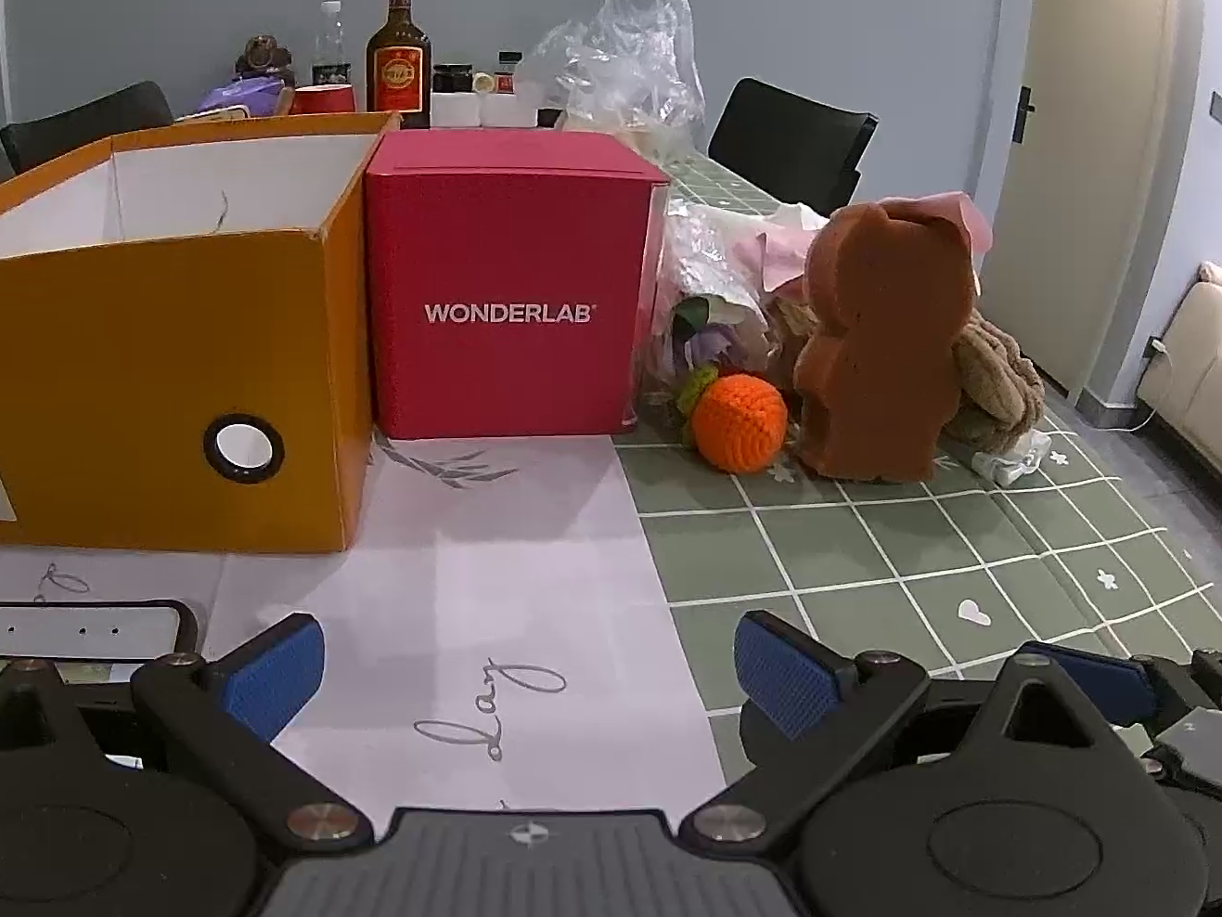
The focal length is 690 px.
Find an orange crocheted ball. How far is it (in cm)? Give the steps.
Pixel: (739, 419)
Edges: (717, 467), (761, 380)
Span in the image = √((761 - 717)² + (467 - 380)²) = 97 px
True span ≈ 4.0 cm
Distance from the camera = focal length · true span / span in the image = 690 · 4.0 / 97 = 28.5 cm
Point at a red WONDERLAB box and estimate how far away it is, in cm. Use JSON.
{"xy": [512, 244], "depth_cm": 24.7}
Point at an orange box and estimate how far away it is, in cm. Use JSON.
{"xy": [120, 348], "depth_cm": 17.4}
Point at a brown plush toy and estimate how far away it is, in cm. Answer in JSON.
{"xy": [888, 277], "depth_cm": 24.4}
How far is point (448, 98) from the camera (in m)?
0.967
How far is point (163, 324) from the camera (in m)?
0.172
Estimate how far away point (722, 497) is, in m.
0.270
